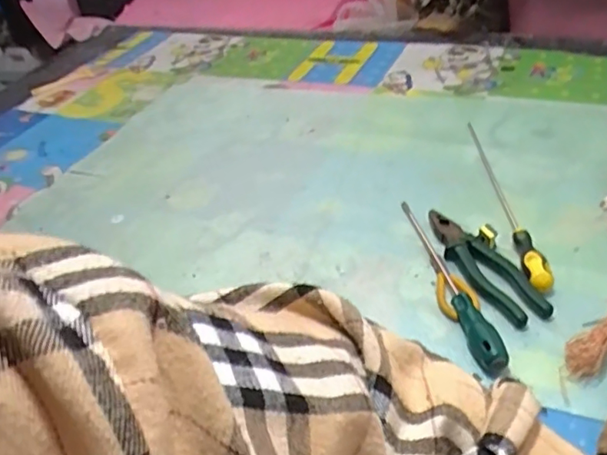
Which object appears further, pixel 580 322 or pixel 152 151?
pixel 152 151

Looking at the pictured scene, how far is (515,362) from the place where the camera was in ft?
1.750

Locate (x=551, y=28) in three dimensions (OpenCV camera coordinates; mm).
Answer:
(540, -433, 1208)

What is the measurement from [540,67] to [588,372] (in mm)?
708

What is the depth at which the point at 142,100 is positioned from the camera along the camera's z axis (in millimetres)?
1126

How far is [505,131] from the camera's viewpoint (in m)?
0.881

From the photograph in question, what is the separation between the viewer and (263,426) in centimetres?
17.6

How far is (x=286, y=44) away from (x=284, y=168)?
412 mm

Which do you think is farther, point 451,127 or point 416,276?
point 451,127

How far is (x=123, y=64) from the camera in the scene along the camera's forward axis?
124.5 centimetres

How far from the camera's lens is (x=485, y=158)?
0.820 m

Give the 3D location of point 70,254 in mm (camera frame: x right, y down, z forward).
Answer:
(-68, 8, 161)

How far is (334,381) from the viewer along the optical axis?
0.688 ft

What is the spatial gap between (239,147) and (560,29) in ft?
2.525

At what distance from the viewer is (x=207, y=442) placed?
0.156 metres

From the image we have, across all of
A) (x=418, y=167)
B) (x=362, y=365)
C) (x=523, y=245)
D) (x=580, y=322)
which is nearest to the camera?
(x=362, y=365)

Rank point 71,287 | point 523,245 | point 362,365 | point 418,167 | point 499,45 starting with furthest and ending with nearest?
point 499,45 > point 418,167 > point 523,245 > point 362,365 > point 71,287

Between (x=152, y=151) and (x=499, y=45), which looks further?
(x=499, y=45)

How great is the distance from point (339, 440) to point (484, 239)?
515 mm

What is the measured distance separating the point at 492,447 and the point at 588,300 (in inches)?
17.23

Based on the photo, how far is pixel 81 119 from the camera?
3.418 feet

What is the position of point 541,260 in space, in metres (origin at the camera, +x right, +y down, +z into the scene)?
(0.265, 0.036, 0.618)

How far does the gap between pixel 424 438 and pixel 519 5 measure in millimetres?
1274
